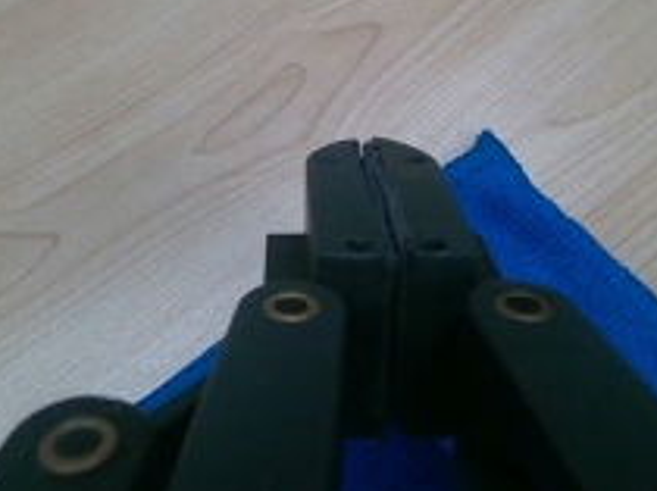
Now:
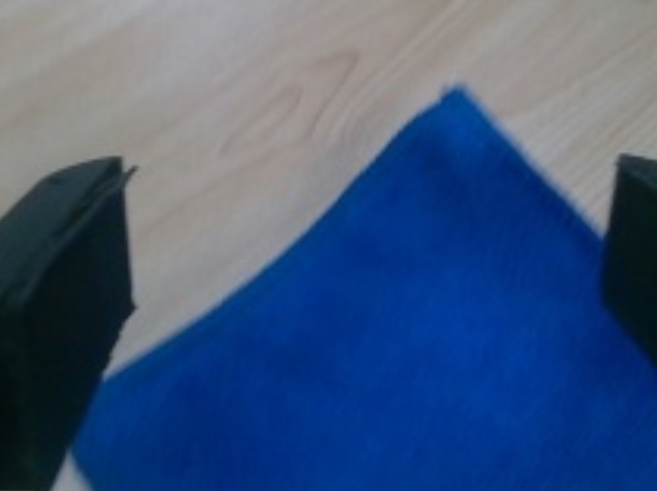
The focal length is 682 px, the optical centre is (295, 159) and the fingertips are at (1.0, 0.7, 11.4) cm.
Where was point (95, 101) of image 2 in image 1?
[44, 69]
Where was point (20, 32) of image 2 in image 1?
out of view
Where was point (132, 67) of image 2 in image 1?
[94, 24]
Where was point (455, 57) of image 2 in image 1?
[506, 38]
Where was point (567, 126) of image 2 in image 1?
[641, 143]
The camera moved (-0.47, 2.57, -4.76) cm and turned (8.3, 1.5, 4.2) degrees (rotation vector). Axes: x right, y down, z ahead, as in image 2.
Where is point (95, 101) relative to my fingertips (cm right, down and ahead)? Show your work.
Match in image 1: (44, 69)
Lens distortion: small
Without the rotation = (44, 69) rotated by (-8.3, -1.5, -4.2) degrees = (23, 187)
Shift in y = 187 − 101 = 86 px
Pixels from centre = 187 − 159 = 28 px
Depth = (focal length × move down − pixels from centre × move ahead) / shift = (682 × 2.57 − 28 × (-4.76)) / 86 = (1752.74 − (-133.28)) / 86 = 1886.02 / 86 = 21.9 cm
Right of the camera = (x − centre x) × depth / focal length = (95 − 295) × 21.9 / 682 = -6.4 cm
Down from the camera = (y − centre y) × depth / focal length = (101 − 159) × 21.9 / 682 = -1.9 cm
Offset = (right, down, depth) − fingertips = (-6.4, -1.9, 21.9) − (1.0, 0.7, 11.4) = (-7.4, -2.6, 10.5) cm
If I closed now, would that point be between the fingertips? no
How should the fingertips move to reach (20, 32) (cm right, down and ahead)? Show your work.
Match in image 1: out of view, so can't triangulate
Depth ≈ 23.3 cm
Right of the camera = (x − centre x) × depth / focal length = (20 − 295) × 23.3 / 682 = -9.4 cm
Down from the camera = (y − centre y) × depth / focal length = (32 − 159) × 23.3 / 682 = -4.3 cm
Offset = (right, down, depth) − fingertips = (-9.4, -4.3, 23.3) − (1.0, 0.7, 11.4) = (-10.4, -5.0, 11.9) cm
If I closed now, would that point be between the fingertips? no
